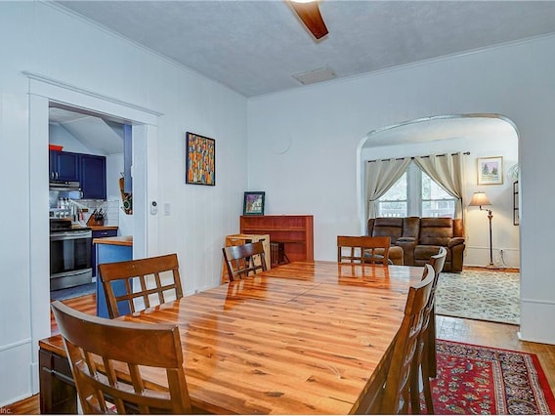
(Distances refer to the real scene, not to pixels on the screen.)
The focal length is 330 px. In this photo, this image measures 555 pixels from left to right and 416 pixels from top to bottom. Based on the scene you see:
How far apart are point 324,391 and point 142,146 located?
2857 mm

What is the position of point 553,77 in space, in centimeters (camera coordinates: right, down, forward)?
(240, -113, 276)

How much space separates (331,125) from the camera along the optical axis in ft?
12.6

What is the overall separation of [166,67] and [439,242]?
5.26 m

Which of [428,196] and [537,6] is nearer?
[537,6]

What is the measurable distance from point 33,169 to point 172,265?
1315mm

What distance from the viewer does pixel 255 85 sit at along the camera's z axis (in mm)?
3945

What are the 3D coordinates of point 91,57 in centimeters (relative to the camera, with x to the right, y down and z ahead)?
(-146, -119, 264)

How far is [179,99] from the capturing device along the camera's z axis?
342 centimetres

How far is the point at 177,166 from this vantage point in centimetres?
337

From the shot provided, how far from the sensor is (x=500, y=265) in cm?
610

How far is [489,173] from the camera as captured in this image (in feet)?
20.6

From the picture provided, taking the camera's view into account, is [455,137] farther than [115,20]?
Yes

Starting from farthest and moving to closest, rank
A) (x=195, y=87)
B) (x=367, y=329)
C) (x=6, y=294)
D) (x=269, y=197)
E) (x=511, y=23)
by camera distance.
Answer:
1. (x=269, y=197)
2. (x=195, y=87)
3. (x=511, y=23)
4. (x=6, y=294)
5. (x=367, y=329)

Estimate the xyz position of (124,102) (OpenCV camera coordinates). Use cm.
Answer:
(-130, -91, 286)

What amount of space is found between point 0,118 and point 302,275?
2.14 meters

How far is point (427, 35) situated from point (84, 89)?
2845mm

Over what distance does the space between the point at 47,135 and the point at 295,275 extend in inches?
78.6

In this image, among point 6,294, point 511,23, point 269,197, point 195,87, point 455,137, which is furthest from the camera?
point 455,137

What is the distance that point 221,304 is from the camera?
1.52m

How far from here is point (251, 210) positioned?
4.29 m

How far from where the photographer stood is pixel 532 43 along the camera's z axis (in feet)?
9.29

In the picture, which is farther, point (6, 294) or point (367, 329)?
point (6, 294)
